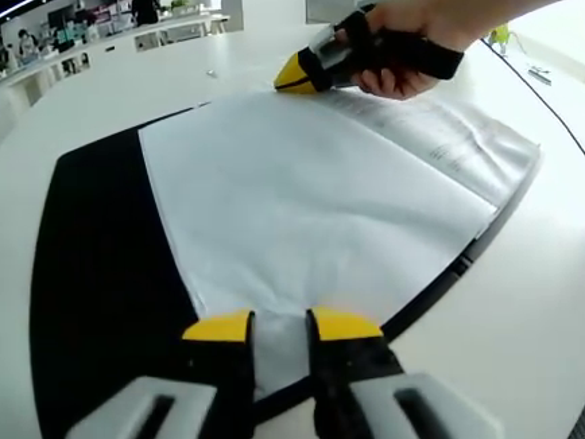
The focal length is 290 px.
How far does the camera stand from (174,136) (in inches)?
10.11

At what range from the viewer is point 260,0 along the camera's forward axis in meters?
2.14

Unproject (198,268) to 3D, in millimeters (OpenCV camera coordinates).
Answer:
(-50, 28, 148)

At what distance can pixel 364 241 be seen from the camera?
15.5cm

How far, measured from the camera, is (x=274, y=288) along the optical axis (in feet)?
0.45

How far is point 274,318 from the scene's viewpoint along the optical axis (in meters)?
0.13

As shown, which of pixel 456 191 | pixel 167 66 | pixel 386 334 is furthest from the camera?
pixel 167 66

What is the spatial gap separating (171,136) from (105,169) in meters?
0.07

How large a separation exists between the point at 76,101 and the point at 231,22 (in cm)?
268.6

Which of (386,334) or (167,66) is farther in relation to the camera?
(167,66)

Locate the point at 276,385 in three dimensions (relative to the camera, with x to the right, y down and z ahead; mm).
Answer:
(-6, 70, 104)

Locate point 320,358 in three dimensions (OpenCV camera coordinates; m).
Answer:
(0.009, 0.044, 0.080)

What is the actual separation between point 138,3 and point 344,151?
4.62 metres

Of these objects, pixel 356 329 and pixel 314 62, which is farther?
pixel 314 62

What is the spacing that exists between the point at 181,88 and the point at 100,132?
15.5 cm

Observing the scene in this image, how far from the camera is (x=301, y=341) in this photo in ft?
0.39

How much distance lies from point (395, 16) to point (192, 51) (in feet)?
1.98

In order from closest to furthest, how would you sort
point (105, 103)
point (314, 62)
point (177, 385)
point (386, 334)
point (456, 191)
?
point (177, 385) → point (386, 334) → point (456, 191) → point (314, 62) → point (105, 103)

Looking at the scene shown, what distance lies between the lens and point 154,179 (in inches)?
8.17

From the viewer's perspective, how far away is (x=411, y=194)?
0.581 feet

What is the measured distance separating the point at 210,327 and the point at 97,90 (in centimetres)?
58.4

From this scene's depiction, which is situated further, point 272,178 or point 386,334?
point 272,178

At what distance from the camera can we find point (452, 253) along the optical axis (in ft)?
0.47
